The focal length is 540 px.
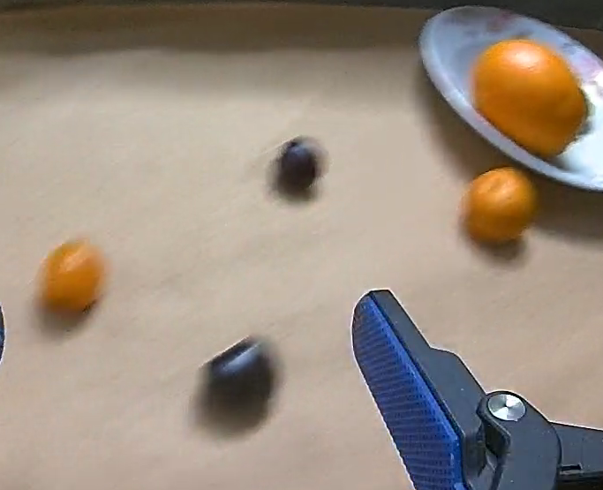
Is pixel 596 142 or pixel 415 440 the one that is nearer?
pixel 415 440

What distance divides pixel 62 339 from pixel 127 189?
8.0cm

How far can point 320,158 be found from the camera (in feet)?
0.855

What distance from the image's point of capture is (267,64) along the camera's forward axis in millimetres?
314

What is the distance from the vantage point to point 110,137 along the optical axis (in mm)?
255

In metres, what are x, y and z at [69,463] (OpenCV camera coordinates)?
(-0.075, 0.079, 0.165)

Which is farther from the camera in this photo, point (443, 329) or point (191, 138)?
point (191, 138)

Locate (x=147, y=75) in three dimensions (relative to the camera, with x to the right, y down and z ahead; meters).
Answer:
(-0.085, -0.095, 0.286)

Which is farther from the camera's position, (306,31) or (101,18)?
(306,31)

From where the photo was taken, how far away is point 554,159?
0.317m

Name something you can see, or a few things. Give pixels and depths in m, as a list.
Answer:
- dark grape [237,373]: 0.184 m

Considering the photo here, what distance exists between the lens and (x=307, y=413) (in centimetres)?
20.0

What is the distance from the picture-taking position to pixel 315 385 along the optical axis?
0.680 ft

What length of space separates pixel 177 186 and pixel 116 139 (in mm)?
42

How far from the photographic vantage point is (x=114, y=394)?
0.610ft

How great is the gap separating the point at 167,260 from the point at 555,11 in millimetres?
397

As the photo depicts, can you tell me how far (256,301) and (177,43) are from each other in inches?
6.88

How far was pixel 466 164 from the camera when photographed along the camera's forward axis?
1.003ft
